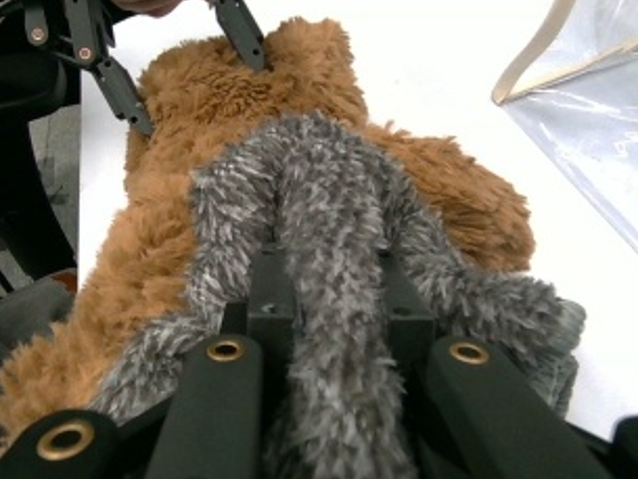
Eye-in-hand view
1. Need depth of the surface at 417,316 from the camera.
7.5 cm
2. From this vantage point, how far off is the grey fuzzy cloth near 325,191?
10.1 cm
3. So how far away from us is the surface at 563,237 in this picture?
26.1 cm
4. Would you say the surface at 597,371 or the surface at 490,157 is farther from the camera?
The surface at 490,157
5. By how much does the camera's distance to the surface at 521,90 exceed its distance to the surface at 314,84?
11.9 cm
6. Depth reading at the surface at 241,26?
20.3 cm
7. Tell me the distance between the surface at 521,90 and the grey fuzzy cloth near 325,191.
27.5 cm
